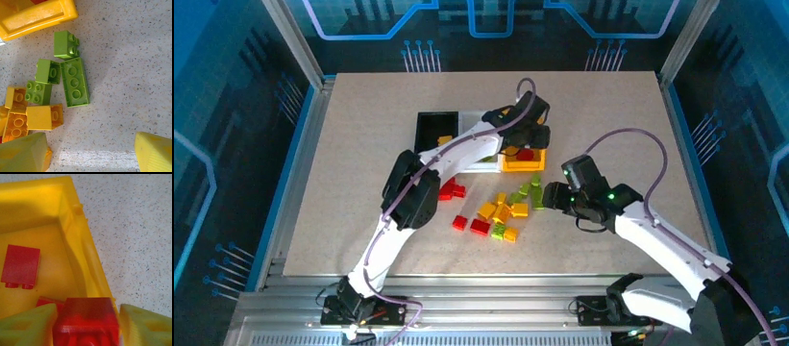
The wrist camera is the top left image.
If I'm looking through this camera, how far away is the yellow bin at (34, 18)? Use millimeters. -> ~182 mm
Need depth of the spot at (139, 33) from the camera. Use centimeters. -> ~17.6 cm
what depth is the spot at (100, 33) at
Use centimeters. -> ~19.2 cm
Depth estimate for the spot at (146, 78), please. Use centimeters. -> ~17.2 cm
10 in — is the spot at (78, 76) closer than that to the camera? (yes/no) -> Yes
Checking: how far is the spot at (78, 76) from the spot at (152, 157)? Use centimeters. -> ~14.0 cm
